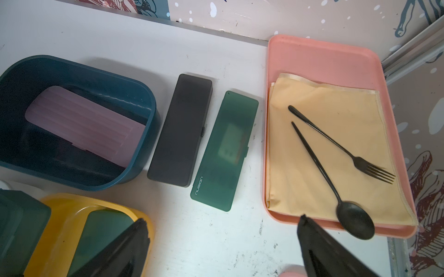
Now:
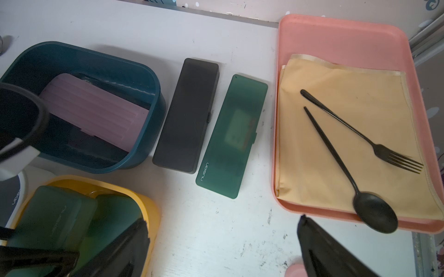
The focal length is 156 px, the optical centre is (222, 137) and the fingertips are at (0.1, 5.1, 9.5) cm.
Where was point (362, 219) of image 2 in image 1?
[344, 227]
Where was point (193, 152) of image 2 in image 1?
[188, 165]
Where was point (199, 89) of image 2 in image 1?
[194, 104]
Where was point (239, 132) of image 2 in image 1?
[232, 146]
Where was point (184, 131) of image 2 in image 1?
[179, 145]
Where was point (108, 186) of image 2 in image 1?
[100, 202]
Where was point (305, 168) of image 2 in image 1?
[293, 180]
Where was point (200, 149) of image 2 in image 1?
[194, 162]
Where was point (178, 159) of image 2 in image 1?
[173, 173]
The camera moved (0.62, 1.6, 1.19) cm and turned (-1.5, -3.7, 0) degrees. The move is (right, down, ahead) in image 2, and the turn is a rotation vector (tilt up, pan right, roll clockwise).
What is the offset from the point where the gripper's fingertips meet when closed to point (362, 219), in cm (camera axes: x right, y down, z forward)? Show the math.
Same point in image 1: (344, 227)
Lens distortion: small
Corrected for the turn = (344, 227) rotated by (1.5, 3.7, 0) degrees = (359, 226)
Disparity in y = 226 − 219 = 7 px, too small to triangulate
Estimated depth ≈ 23.1 cm
Right of the camera ≈ 20.8 cm
Down from the camera ≈ 11.4 cm
Offset = (right, down, depth) − fingertips = (20.8, 11.4, 23.1) − (0.1, 5.1, 9.5) = (20.7, 6.3, 13.6) cm
Would closing now pinch that exact spot? no
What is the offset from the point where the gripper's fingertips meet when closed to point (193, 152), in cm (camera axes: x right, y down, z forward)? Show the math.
Same point in image 1: (188, 165)
Lens distortion: small
Corrected for the turn = (188, 165) rotated by (1.5, 3.7, 0) degrees = (199, 160)
Disparity in y = 160 − 152 = 8 px, too small to triangulate
Estimated depth ≈ 25.2 cm
Right of the camera = (x − centre x) × depth ÷ focal length = (193 − 222) × 25.2 ÷ 156 = -4.7 cm
Down from the camera = (y − centre y) × depth ÷ focal length = (152 − 137) × 25.2 ÷ 156 = 2.4 cm
Offset = (right, down, depth) − fingertips = (-4.7, 2.4, 25.2) − (0.1, 5.1, 9.5) = (-4.8, -2.7, 15.7) cm
Would closing now pinch that exact spot? no
